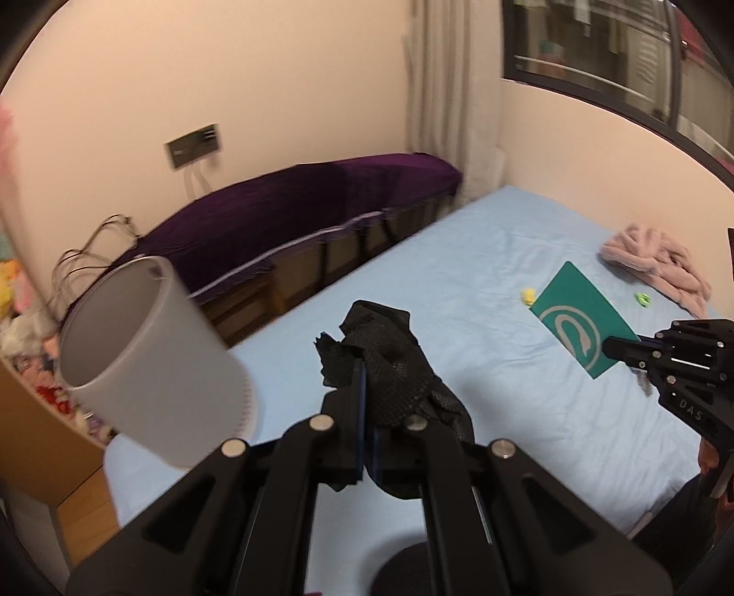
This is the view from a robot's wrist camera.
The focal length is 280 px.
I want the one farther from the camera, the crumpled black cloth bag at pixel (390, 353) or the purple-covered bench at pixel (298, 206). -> The purple-covered bench
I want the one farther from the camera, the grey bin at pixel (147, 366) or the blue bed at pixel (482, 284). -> The blue bed
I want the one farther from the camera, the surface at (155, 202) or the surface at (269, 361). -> The surface at (155, 202)
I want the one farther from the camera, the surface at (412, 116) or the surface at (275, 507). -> The surface at (412, 116)
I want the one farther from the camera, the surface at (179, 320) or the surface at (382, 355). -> The surface at (179, 320)
